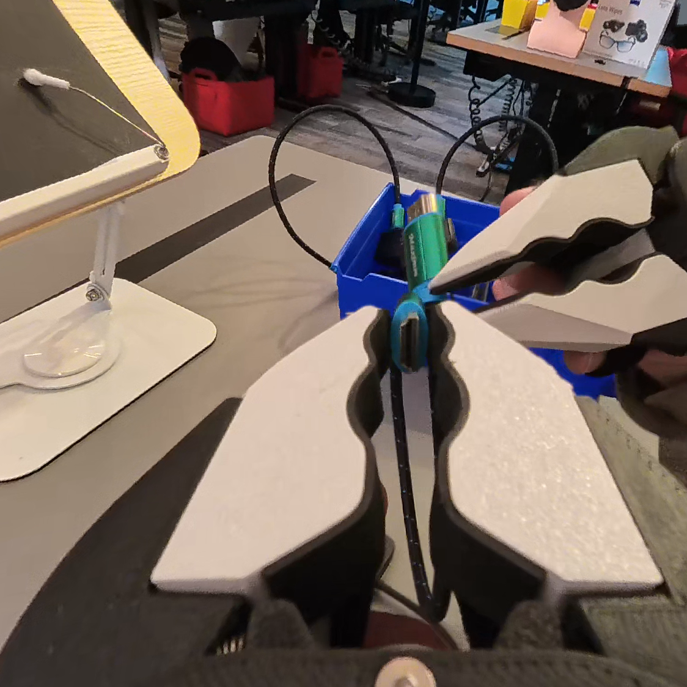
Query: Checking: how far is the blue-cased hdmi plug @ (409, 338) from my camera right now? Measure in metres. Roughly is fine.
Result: Approximately 0.13 m.
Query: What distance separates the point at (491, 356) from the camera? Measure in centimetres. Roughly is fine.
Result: 10 cm, roughly.
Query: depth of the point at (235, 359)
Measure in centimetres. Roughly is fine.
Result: 50 cm or so.
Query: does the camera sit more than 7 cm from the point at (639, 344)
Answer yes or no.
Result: yes
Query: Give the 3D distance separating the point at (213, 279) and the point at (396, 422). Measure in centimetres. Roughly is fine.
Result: Roughly 44 cm.
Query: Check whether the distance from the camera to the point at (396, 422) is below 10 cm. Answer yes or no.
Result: no
